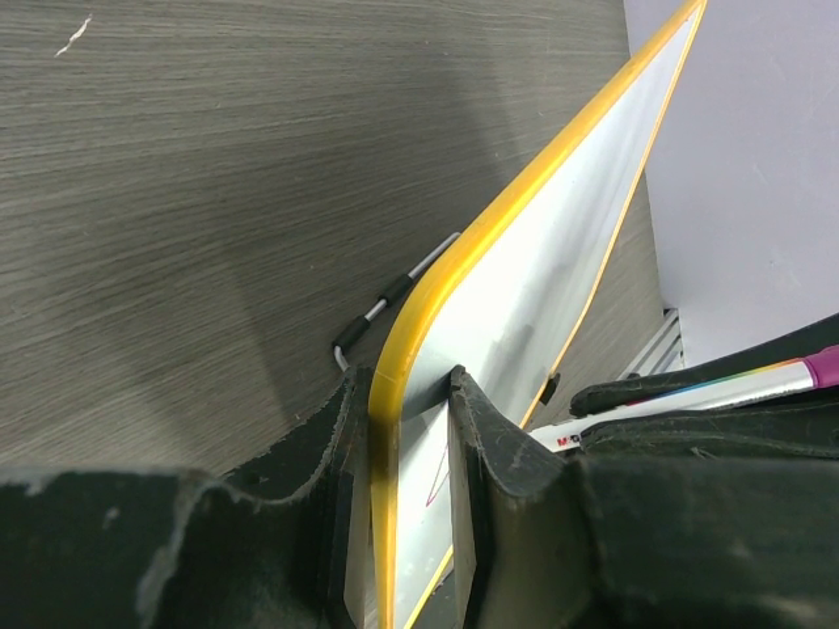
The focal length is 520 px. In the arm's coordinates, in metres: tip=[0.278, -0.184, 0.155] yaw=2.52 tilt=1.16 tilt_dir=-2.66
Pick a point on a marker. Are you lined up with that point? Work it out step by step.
Marker: at (814, 372)
Spot straight below the gripper: (198, 371)
Gap right in the picture ≈ 0.103 m
Gap up in the picture ≈ 0.001 m
Picture right, in the arm's axes = (cos(yaw), sin(yaw)) = (cos(2.52), sin(2.52)) = (-0.813, 0.582)
Picture up, in the arm's axes = (-sin(yaw), cos(yaw)) = (-0.582, -0.813)
Move = gap right × picture right + gap up × picture up = 0.103 × (-0.813, 0.582) + 0.001 × (-0.582, -0.813) = (-0.084, 0.059) m
Target = tip + move = (0.278, -0.184) + (-0.084, 0.059) = (0.194, -0.125) m
Length of the move = √((-0.084)² + 0.059²) = 0.103 m
Lined up (within 0.02 m)? 0.103 ≥ 0.02, so no
